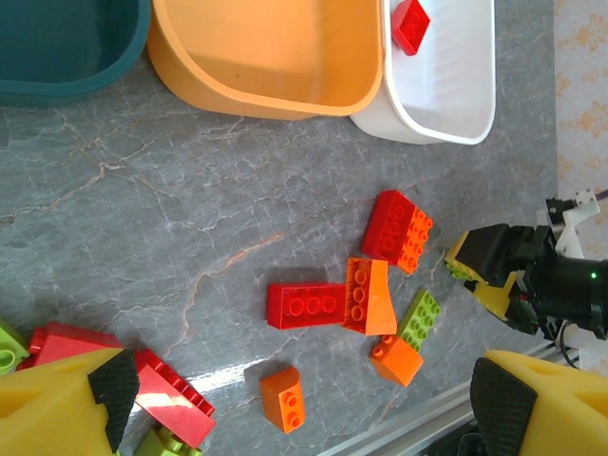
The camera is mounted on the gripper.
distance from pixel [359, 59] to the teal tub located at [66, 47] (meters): 0.193
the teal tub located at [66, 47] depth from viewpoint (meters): 0.213
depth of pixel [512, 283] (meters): 0.382
